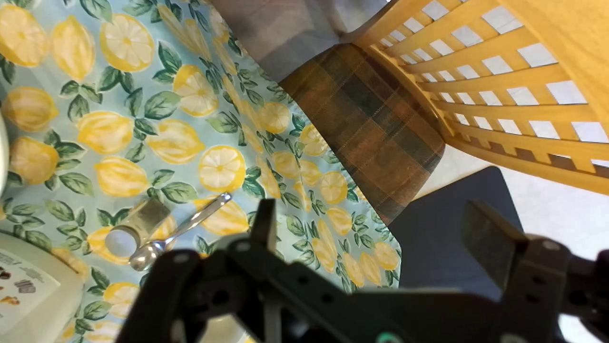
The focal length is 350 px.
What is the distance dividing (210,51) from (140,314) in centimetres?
57.5

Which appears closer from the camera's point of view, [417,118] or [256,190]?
[256,190]

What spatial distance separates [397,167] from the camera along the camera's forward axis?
0.837 metres

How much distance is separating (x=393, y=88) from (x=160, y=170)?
1.709 feet

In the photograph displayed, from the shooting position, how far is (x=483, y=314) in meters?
0.087

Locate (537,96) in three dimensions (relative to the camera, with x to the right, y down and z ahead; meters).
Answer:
(0.291, -0.095, 0.440)

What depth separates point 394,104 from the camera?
79.3 centimetres

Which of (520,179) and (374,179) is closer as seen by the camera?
(374,179)

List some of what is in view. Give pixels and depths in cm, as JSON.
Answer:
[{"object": "lid", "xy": [121, 242], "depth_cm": 46.1}, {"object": "bottle", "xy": [152, 216], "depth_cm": 51.5}]

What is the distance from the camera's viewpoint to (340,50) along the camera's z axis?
0.763 m

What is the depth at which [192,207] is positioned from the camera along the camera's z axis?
556 mm

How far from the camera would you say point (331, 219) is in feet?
2.629

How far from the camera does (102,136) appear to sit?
52.3 centimetres

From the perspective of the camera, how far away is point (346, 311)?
79 millimetres

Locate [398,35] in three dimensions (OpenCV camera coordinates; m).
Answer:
(0.161, -0.236, 0.605)

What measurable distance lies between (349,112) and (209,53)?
346 millimetres

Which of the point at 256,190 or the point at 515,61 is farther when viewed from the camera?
the point at 256,190

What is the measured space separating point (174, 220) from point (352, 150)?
0.434m
